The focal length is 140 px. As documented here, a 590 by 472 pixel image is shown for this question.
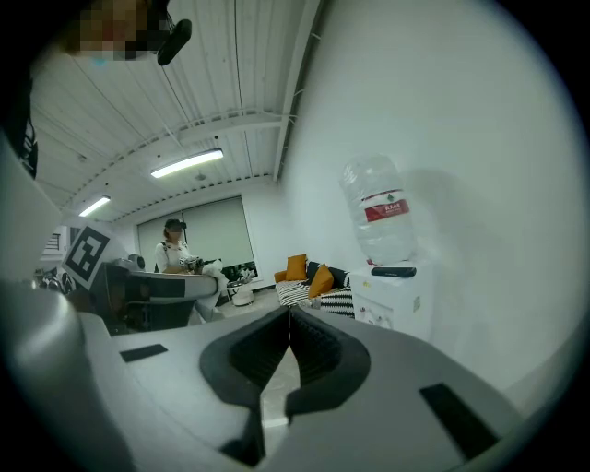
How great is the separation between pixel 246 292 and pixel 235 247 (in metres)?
1.12

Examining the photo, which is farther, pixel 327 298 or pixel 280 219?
pixel 280 219

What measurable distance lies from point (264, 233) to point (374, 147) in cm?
282.3

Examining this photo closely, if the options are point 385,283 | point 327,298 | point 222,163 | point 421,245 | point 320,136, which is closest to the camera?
point 385,283

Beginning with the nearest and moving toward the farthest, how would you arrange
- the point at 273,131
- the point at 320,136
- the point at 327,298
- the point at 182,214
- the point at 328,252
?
the point at 327,298, the point at 320,136, the point at 328,252, the point at 273,131, the point at 182,214

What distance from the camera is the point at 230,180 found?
3041 mm

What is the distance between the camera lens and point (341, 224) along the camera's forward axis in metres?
1.22

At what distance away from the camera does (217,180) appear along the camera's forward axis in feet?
9.32

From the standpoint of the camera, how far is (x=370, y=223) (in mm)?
502

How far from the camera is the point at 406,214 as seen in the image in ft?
1.45

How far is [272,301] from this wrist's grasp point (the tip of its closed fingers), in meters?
2.76

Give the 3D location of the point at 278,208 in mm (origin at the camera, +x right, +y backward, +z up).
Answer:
(-338, -3237, 694)

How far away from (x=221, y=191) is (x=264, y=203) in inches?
43.27

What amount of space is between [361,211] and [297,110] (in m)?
1.76

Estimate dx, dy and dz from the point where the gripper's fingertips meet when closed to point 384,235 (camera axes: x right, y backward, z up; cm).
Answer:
(35.3, -36.3, 6.3)

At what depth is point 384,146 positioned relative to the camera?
57.4cm

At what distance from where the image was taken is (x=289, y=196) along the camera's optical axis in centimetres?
278.3

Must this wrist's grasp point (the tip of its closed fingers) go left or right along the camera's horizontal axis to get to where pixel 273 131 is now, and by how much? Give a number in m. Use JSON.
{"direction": "left", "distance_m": 0.304}

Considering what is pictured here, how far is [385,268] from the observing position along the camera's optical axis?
0.48m

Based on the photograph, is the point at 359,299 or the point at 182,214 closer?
the point at 359,299

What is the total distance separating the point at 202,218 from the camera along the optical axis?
3122 millimetres

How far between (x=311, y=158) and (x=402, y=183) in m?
1.22

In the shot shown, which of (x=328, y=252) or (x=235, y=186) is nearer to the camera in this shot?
(x=328, y=252)

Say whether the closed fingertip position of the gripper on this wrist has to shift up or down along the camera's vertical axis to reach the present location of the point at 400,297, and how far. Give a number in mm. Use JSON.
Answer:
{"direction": "down", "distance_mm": 145}

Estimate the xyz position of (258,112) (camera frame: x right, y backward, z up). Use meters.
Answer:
(-0.456, -1.442, 1.655)

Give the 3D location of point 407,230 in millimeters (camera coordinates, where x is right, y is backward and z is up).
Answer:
(438, -443, 28)

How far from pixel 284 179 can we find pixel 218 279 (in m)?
2.95
